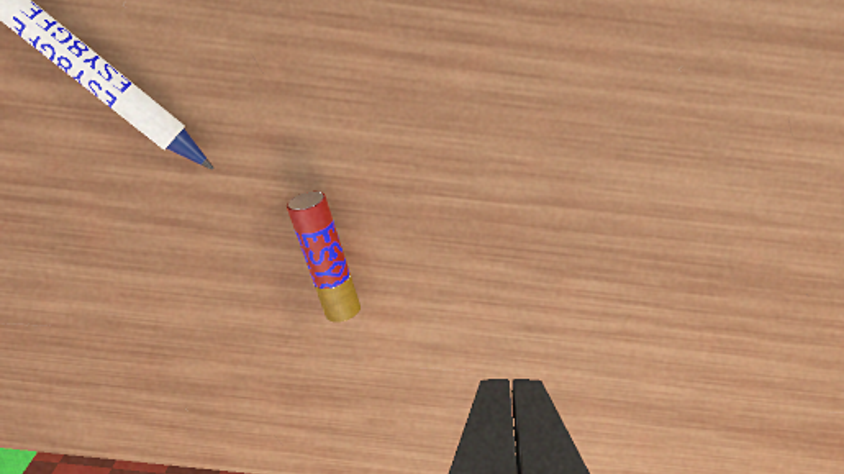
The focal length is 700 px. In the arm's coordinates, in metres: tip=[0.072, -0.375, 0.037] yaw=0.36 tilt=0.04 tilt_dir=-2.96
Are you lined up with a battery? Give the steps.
Battery: at (323, 255)
Where the gripper would land: (504, 170)
Error right in the image ≈ -0.065 m
Error up in the image ≈ -0.028 m
Image right, in the arm's axes = (cos(yaw), sin(yaw)) = (cos(0.36), sin(0.36)) = (0.936, 0.352)
Image up, in the arm's axes = (-sin(yaw), cos(yaw)) = (-0.352, 0.936)
Move = error right × image right + error up × image up = -0.065 × (0.936, 0.352) + (-0.028) × (-0.352, 0.936) = (-0.051, -0.049) m
Target = tip + move = (0.072, -0.375) + (-0.051, -0.049) = (0.021, -0.424) m
Distance to move = √((-0.051)² + (-0.049)²) = 0.071 m
Lined up (within 0.02 m)? 0.071 ≥ 0.02, so no
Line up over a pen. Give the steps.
Pen: at (95, 74)
Where the gripper would land: (504, 170)
Error right in the image ≈ -0.132 m
Error up in the image ≈ 0.037 m
Image right, in the arm's axes = (cos(yaw), sin(yaw)) = (cos(0.36), sin(0.36)) = (0.936, 0.352)
Image up, in the arm's axes = (-sin(yaw), cos(yaw)) = (-0.352, 0.936)
Move = error right × image right + error up × image up = -0.132 × (0.936, 0.352) + 0.037 × (-0.352, 0.936) = (-0.137, -0.012) m
Target = tip + move = (0.072, -0.375) + (-0.137, -0.012) = (-0.065, -0.387) m
Distance to move = √((-0.137)² + (-0.012)²) = 0.138 m
Already lined up (within 0.02 m)? 0.138 ≥ 0.02, so no
